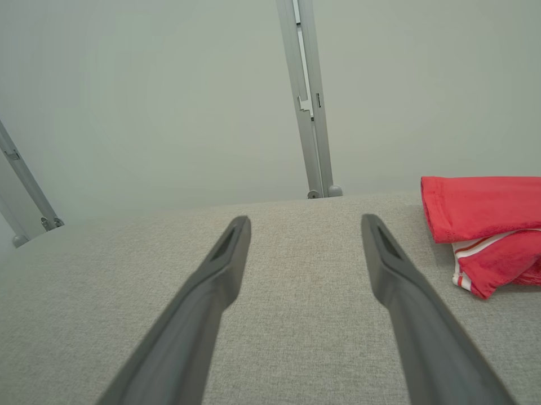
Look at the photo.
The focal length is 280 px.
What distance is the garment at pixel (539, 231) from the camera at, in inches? The garment at pixel (539, 231) sits about 8.4 in away.
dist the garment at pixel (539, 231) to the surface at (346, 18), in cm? I get 59.4 cm.
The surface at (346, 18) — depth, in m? The depth is 0.606 m.
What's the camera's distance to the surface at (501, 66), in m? 0.570 m or so.
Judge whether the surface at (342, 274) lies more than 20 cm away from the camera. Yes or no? Yes
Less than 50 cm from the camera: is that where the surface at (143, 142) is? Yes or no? No
